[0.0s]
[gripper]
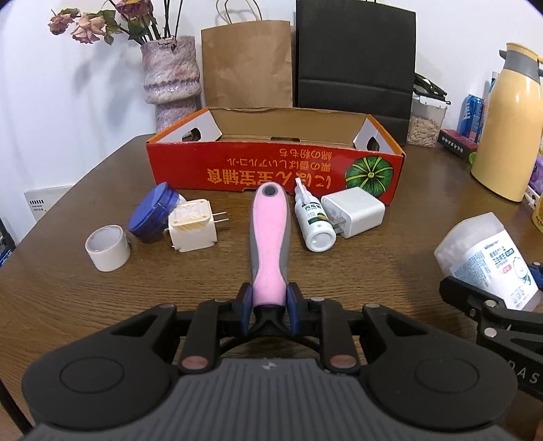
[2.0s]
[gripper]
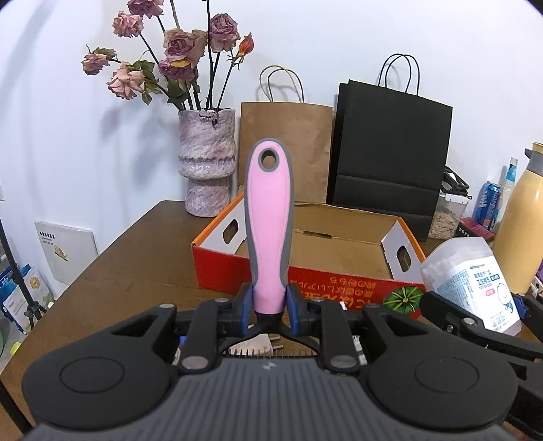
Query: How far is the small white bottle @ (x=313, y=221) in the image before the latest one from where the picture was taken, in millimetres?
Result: About 222mm.
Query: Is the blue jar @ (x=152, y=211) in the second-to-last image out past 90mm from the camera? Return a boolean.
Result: True
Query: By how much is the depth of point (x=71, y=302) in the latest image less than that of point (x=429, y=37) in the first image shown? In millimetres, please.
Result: 138mm.
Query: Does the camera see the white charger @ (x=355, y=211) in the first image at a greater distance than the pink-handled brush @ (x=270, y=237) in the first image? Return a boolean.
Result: True
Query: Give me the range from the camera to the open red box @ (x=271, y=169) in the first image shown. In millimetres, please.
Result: About 288mm.
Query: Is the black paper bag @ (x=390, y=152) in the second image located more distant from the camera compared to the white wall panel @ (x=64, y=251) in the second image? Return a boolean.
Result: False
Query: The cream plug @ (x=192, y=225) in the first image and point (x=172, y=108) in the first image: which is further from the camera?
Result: Point (x=172, y=108) in the first image.
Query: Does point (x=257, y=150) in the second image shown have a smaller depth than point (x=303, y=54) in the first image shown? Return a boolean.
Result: True
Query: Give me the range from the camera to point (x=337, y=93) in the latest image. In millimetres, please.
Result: About 510mm.
